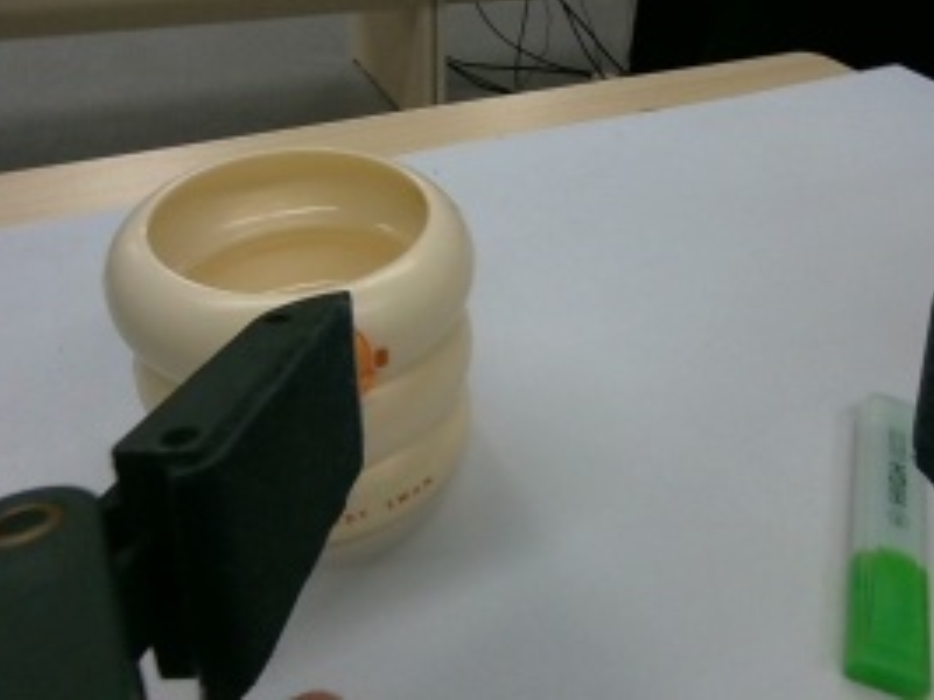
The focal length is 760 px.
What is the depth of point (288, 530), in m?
0.08
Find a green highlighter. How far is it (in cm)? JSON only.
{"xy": [886, 649], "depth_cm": 22.4}
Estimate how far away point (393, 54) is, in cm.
199.5
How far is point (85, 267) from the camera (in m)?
0.34
